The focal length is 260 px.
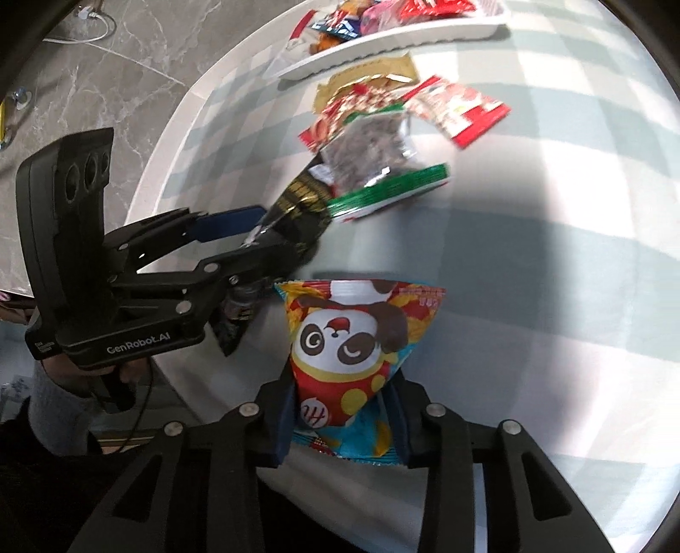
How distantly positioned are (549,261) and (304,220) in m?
0.13

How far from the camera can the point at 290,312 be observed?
119 millimetres

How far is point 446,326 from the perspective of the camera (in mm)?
116

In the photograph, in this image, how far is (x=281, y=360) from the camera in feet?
0.55

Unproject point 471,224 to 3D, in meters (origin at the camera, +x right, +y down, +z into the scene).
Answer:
(0.065, -0.034, 0.116)

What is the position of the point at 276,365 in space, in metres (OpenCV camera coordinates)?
(-0.045, 0.050, 0.171)

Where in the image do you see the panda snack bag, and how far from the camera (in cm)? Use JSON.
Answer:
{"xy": [353, 340], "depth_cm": 9.4}

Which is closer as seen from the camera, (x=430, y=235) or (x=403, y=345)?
(x=403, y=345)

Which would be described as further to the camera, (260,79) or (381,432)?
(260,79)

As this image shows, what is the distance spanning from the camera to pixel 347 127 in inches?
5.40

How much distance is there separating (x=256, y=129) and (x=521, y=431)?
34.4cm

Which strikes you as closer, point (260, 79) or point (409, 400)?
point (409, 400)

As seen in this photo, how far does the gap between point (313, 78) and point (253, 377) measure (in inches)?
12.08

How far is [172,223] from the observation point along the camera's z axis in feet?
0.49

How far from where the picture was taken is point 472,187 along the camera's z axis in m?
0.12

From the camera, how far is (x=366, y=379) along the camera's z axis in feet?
0.29

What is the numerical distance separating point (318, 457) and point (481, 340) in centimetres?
12.0

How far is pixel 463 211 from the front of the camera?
0.390ft
